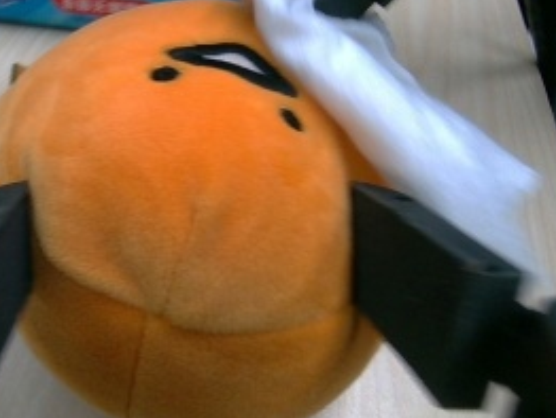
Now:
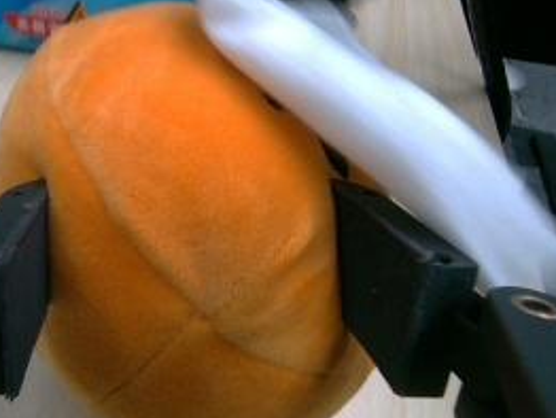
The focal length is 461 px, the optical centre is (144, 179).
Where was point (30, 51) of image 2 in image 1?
[72, 31]
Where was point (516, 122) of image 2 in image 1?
out of view
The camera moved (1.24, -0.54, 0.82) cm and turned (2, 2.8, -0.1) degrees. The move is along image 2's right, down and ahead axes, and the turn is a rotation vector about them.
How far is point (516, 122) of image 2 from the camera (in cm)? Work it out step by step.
Same point in image 1: out of view, so can't triangulate
Depth by eye ~ 126.7 cm
